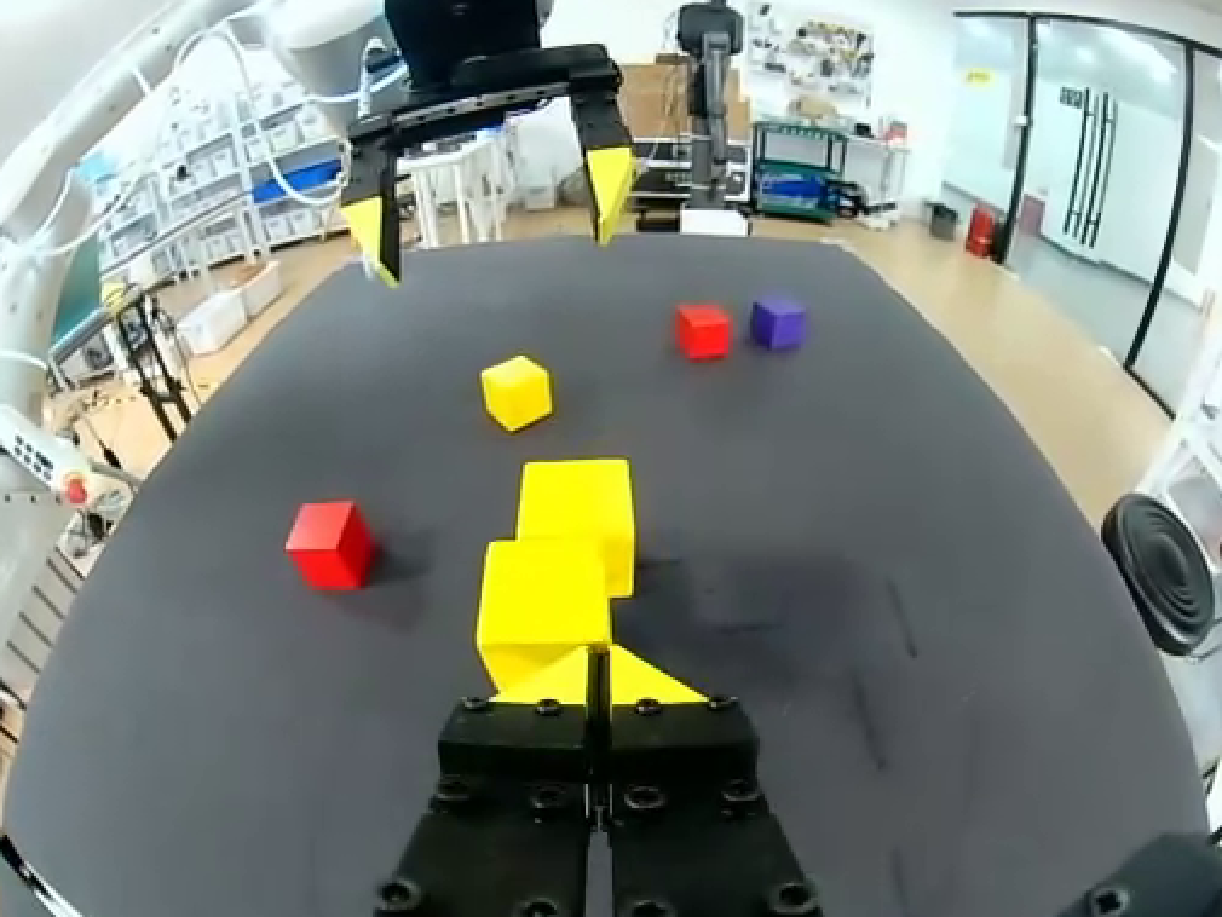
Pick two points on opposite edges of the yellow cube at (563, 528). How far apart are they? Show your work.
Physical size ≈ 3.1 cm
Opposite edges: (516, 528), (635, 528)
Size in pixels = 635 - 516 = 119 px
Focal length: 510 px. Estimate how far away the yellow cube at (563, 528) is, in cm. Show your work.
Depth = focal length · physical size / size in pixels = 510 · 3.1 / 119 = 13.3 cm
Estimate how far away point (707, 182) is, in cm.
222.8
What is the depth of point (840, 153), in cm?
333.5
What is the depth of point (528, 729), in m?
0.071
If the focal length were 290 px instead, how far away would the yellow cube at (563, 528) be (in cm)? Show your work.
Depth = focal length · physical size / size in pixels = 290 · 3.1 / 119 = 7.6 cm
